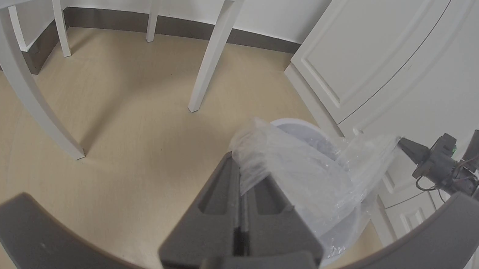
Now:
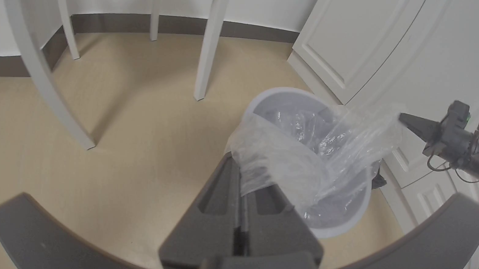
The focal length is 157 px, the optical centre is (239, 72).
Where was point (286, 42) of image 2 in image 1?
[285, 52]
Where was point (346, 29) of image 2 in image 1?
[347, 49]
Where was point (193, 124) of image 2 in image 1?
[187, 138]
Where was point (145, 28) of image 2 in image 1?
[142, 28]
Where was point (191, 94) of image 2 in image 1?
[186, 105]
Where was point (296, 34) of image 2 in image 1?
[296, 45]
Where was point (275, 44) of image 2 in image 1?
[273, 53]
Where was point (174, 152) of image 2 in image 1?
[167, 167]
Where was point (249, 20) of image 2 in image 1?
[250, 28]
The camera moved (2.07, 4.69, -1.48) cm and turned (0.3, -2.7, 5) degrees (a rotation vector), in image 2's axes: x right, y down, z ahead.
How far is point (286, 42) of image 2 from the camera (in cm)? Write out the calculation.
In image 1: (285, 52)
Lens distortion: small
With the camera's turn undone = (285, 52) rotated by (-0.3, 2.7, -5) degrees = (291, 48)
Disparity in y = 48 - 42 = 6 px, too small to triangulate
Depth ≈ 109.6 cm
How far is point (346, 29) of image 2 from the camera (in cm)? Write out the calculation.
In image 1: (347, 49)
Lens distortion: too large to triangulate
Depth ≈ 54.3 cm
